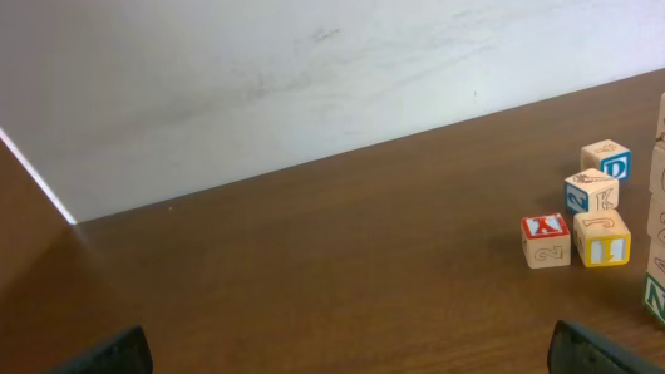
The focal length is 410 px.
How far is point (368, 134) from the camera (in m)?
0.63
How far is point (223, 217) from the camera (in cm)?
56.6
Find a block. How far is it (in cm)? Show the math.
Pixel: (600, 230)
Edges: (599, 212), (605, 266)
Size in pixels = sqrt((605 - 599)^2 + (266 - 212)^2) = 54 px
Physical size: about 4.1 cm
Distance from the camera = focal length * physical size / size in pixels = 410 * 4.1 / 54 = 31.1 cm
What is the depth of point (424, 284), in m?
0.35
